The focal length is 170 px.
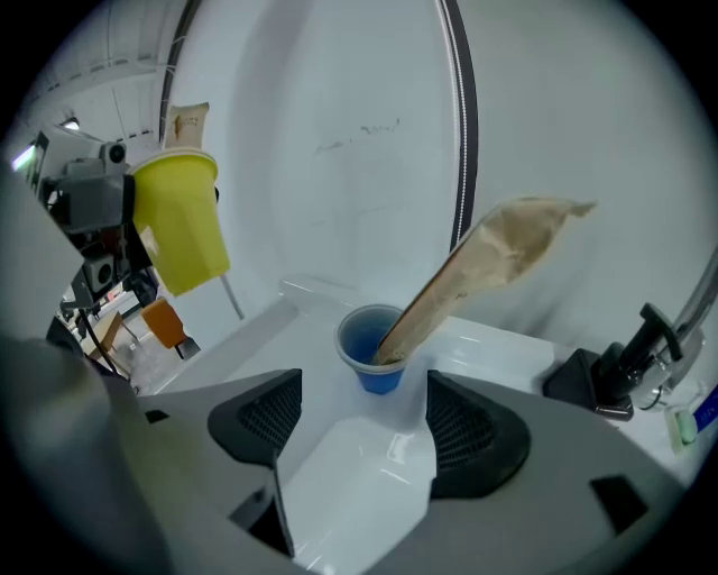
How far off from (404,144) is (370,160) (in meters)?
0.038

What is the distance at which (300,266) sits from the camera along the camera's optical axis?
31.3 cm

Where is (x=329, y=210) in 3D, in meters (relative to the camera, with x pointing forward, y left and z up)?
(0.212, 0.041, 0.100)

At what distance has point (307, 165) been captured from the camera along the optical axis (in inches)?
7.70

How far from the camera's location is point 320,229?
238 millimetres

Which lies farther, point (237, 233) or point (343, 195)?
point (237, 233)

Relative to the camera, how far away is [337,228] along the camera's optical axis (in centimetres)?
21.9

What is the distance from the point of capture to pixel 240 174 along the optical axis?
301 mm

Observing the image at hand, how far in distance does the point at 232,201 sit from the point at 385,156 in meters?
0.458

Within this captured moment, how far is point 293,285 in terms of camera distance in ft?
0.979

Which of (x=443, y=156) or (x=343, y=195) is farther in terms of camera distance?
(x=343, y=195)

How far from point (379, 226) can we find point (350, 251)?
0.189 ft

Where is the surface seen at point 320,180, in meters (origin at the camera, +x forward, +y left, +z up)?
(0.196, 0.052, 0.137)

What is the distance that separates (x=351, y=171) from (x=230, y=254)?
640 millimetres

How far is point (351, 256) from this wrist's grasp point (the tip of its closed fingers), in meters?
0.152

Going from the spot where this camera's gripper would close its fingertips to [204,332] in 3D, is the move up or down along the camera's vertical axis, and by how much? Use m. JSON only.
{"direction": "down", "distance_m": 0.193}

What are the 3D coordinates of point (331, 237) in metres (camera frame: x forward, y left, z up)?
(0.232, 0.040, 0.068)

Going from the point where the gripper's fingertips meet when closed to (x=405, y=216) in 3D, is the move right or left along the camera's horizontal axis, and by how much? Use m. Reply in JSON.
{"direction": "right", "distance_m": 0.052}

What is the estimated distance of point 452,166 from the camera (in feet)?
0.382

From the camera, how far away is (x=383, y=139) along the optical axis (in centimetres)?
13.2

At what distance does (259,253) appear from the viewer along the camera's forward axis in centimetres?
39.7

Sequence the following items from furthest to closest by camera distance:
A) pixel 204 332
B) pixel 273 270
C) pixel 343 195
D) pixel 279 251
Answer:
pixel 204 332 → pixel 273 270 → pixel 279 251 → pixel 343 195

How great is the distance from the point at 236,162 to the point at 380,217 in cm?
40.0

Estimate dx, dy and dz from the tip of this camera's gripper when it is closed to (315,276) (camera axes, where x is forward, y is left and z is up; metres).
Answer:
(0.193, 0.073, 0.069)

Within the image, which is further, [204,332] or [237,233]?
[204,332]

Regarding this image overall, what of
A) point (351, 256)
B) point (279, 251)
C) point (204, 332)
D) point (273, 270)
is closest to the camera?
point (351, 256)

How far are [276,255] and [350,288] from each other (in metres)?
0.205
